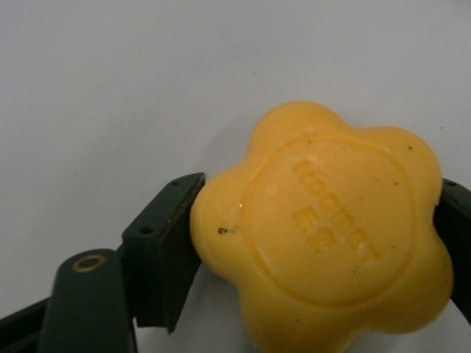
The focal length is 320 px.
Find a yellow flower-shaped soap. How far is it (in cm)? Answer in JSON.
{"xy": [312, 231], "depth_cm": 6.4}
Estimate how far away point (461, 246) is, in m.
0.075
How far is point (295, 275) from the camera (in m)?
0.063
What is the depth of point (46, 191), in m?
0.110
